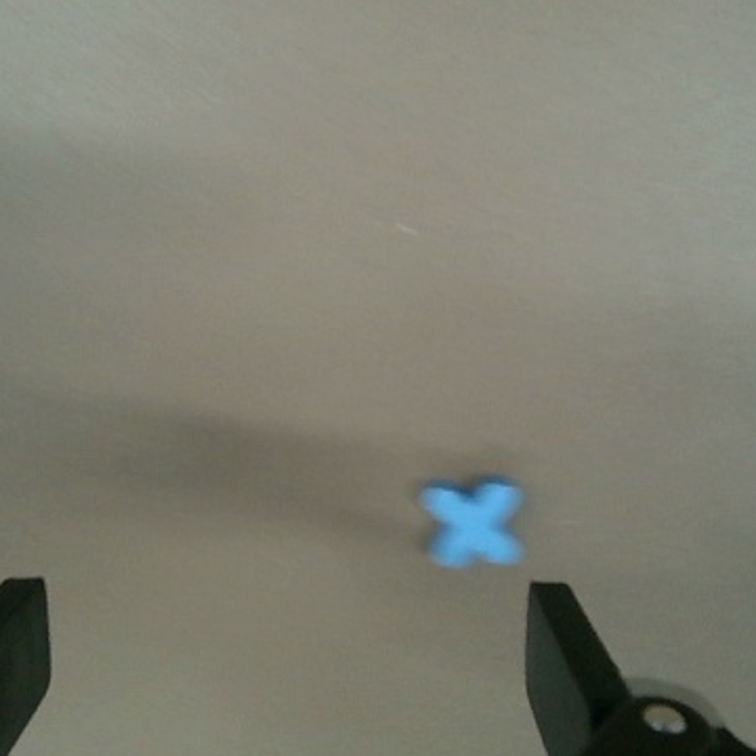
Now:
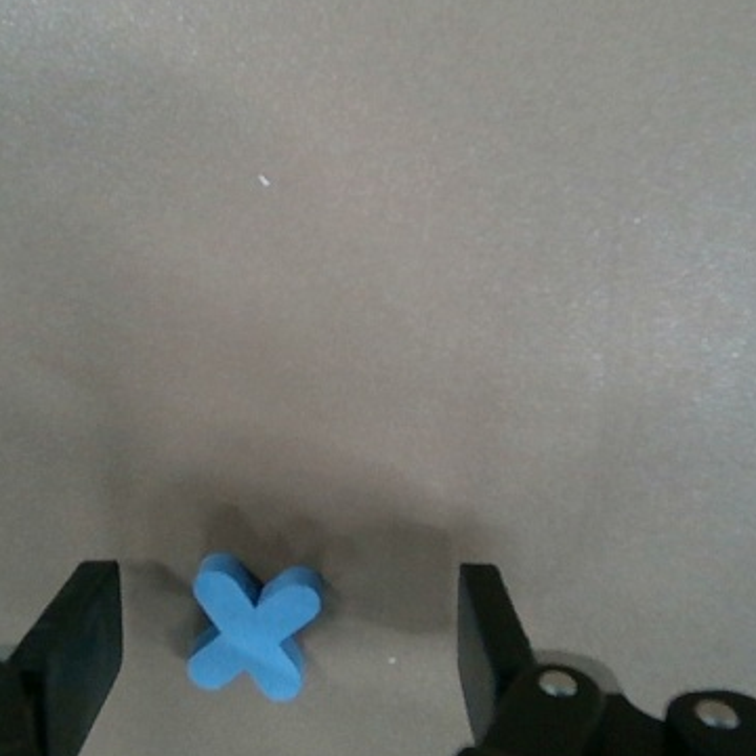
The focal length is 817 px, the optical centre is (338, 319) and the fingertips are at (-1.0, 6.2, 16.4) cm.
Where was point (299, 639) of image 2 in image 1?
[514, 523]
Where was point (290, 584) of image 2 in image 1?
[495, 487]
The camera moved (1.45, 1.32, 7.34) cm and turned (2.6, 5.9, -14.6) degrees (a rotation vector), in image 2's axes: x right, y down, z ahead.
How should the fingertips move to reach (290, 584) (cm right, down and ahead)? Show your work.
Match in image 1: (495, 487)
Lens distortion: small
With the camera's turn undone = (495, 487) rotated by (-2.6, -5.9, 14.6) degrees = (359, 547)
Disparity in x = 359 - 290 = 69 px
Pixels from centre = 359 - 338 = 21 px
Depth = (focal length * move right - pixels from centre * move ahead) / disparity = (817 * 1.45 - 21 * 7.34) / 69 = (1184.65 - 154.14) / 69 = 1030.51 / 69 = 14.9 cm
Right of the camera = (x - centre x) * depth / focal length = (290 - 338) * 14.9 / 817 = -0.9 cm
Down from the camera = (y - centre y) * depth / focal length = (584 - 319) * 14.9 / 817 = 4.8 cm
Offset = (right, down, depth) - fingertips = (-0.9, 4.8, 14.9) - (-1.0, 6.2, 16.4) = (0.1, -1.4, -1.5) cm
Between the fingers? maybe
